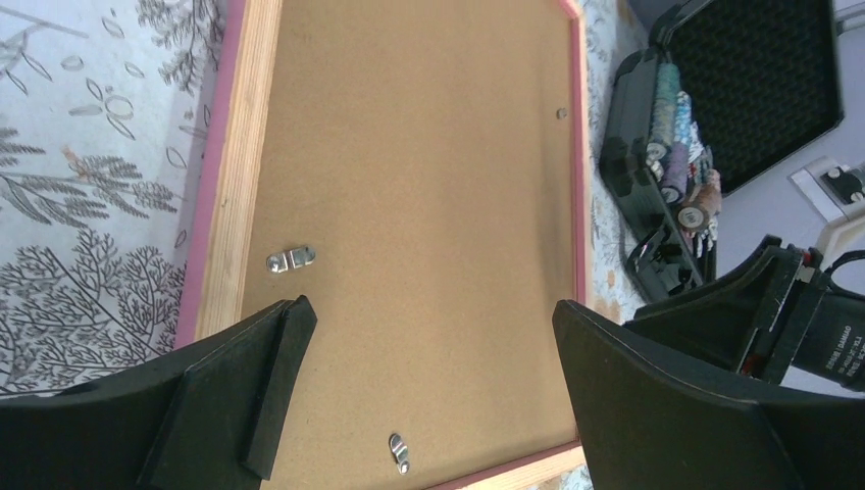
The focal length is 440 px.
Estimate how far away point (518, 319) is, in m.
0.33
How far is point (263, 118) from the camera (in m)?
0.18
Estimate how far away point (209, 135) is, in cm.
17.8
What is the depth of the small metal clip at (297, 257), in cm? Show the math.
Physical size ≈ 2.1 cm
Edge pixels: (268, 266), (314, 253)
Apparent size = √((314 − 268)² + (266 − 253)²) = 48 px
Depth = focal length × physical size / apparent size = 440 × 2.1 / 48 = 19.2 cm
